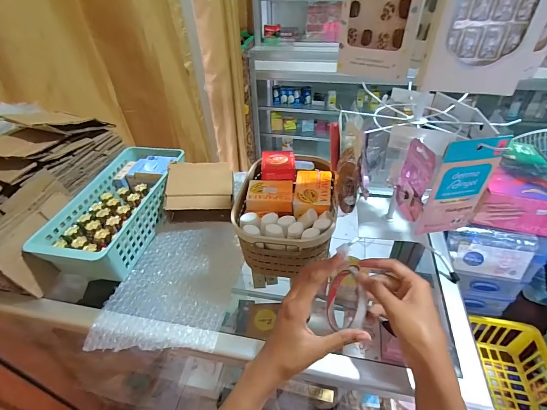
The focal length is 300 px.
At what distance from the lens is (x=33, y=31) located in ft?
2.169

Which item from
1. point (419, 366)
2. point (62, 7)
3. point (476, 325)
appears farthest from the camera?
point (62, 7)

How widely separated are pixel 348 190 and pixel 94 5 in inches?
30.74

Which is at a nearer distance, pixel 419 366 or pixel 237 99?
pixel 419 366

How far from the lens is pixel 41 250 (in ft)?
1.416

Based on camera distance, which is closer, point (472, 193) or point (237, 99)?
point (472, 193)

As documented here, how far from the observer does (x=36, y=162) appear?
51.7 centimetres

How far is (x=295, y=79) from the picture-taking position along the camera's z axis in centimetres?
184.8

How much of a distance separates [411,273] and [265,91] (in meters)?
1.927

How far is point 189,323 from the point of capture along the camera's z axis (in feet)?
1.406

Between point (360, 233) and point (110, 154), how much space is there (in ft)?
1.809

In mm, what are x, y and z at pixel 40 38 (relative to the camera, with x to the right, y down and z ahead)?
(-531, -379, 679)

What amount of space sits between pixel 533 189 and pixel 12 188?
2.786 feet

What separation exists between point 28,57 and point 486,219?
0.993 meters

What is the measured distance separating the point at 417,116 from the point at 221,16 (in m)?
1.135

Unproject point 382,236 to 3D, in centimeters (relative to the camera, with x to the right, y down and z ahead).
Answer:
(18.0, 5.3, 49.1)

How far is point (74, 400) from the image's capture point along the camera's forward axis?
0.969 meters

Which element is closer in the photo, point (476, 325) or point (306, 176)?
point (306, 176)

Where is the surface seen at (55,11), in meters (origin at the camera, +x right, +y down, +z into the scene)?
(-0.499, -0.444, 0.681)

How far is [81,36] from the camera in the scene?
29.37 inches

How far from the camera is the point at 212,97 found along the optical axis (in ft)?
4.632

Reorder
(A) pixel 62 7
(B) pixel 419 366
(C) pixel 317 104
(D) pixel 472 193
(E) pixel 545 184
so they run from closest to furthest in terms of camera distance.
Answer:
(B) pixel 419 366 → (D) pixel 472 193 → (E) pixel 545 184 → (A) pixel 62 7 → (C) pixel 317 104

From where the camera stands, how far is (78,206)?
0.526m
